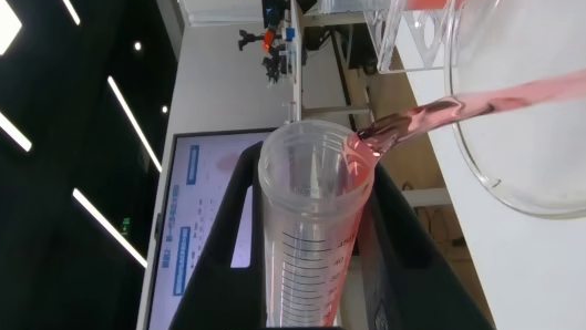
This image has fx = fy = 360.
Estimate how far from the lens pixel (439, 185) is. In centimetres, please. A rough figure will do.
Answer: 203cm
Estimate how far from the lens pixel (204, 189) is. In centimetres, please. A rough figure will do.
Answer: 319cm
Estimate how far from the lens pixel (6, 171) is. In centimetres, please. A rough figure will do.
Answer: 356cm
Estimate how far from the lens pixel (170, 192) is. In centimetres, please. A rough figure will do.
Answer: 318cm
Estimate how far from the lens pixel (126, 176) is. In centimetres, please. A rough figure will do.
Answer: 540cm
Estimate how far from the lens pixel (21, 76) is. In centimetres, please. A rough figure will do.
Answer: 378cm
